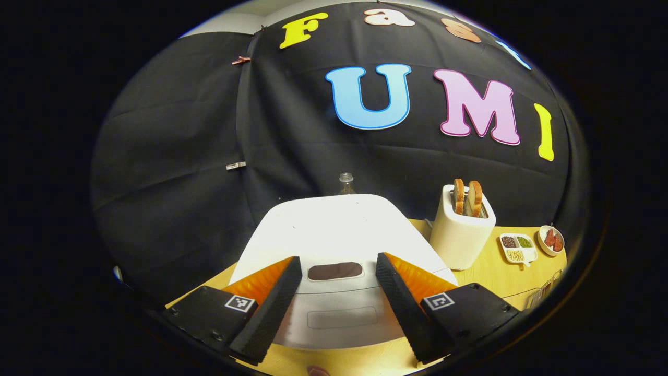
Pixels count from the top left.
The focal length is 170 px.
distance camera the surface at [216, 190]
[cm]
66.7
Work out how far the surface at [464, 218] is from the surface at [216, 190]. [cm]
92.3
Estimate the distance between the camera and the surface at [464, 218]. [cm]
24.8
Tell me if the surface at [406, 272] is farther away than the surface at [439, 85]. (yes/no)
No
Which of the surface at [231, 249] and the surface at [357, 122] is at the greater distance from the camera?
surface at [231, 249]
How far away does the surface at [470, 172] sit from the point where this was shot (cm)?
44.1
